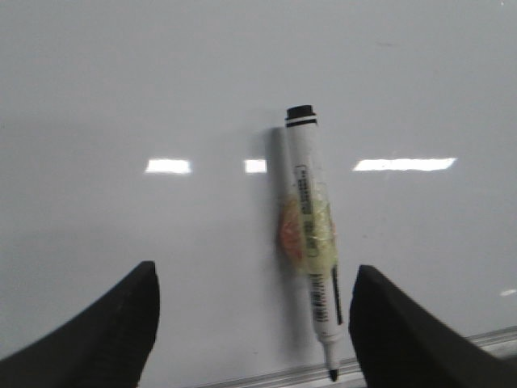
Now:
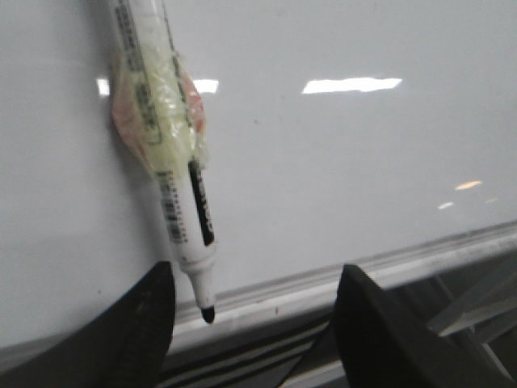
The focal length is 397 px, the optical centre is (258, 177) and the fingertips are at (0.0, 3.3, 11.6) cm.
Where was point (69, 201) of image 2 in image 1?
[246, 288]
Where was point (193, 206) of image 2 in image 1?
[333, 297]
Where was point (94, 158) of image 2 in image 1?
[264, 260]
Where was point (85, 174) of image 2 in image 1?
[257, 271]
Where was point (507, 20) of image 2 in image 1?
out of view
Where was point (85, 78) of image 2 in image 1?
[264, 211]
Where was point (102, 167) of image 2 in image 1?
[268, 266]
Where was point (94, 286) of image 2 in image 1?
[254, 348]
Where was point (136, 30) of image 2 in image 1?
[311, 191]
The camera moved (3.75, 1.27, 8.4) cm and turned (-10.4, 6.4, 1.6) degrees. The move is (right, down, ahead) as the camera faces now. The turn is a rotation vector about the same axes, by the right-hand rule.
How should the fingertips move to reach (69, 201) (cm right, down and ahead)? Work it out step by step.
In image 1: (246, 288)
Lens distortion: small
Corrected for the turn = (246, 288) rotated by (10.4, -6.4, -1.6) degrees = (204, 215)
Disparity in x = 204 − 69 = 135 px
Pixels from centre = 204 − 258 = -54 px
Depth = (focal length × move right − pixels from centre × move ahead) / disparity = (397 × 3.75 − (-54) × 8.4) / 135 = (1488.75 − (-453.6)) / 135 = 1942.35 / 135 = 14.4 cm
Right of the camera = (x − centre x) × depth / focal length = (69 − 258) × 14.4 / 397 = -6.9 cm
Down from the camera = (y − centre y) × depth / focal length = (201 − 177) × 14.4 / 397 = 0.9 cm
Offset = (right, down, depth) − fingertips = (-6.9, 0.9, 14.4) − (0.0, 3.3, 11.6) = (-6.9, -2.4, 2.8) cm
Would the fingertips close on that exact spot? no
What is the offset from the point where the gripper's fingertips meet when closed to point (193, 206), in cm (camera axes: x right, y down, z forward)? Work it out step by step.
In image 1: (333, 297)
Lens distortion: small
Corrected for the turn = (333, 297) rotated by (10.4, -6.4, -1.6) degrees = (288, 219)
Disparity in x = 288 − 193 = 95 px
Pixels from centre = 288 − 258 = 30 px
Depth = (focal length × move right − pixels from centre × move ahead) / disparity = (397 × 3.75 − 30 × 8.4) / 95 = (1488.75 − 252) / 95 = 1236.75 / 95 = 13.0 cm
Right of the camera = (x − centre x) × depth / focal length = (193 − 258) × 13.0 / 397 = -2.1 cm
Down from the camera = (y − centre y) × depth / focal length = (206 − 177) × 13.0 / 397 = 0.9 cm
Offset = (right, down, depth) − fingertips = (-2.1, 0.9, 13.0) − (0.0, 3.3, 11.6) = (-2.1, -2.4, 1.4) cm
Would the fingertips close on that exact spot? no
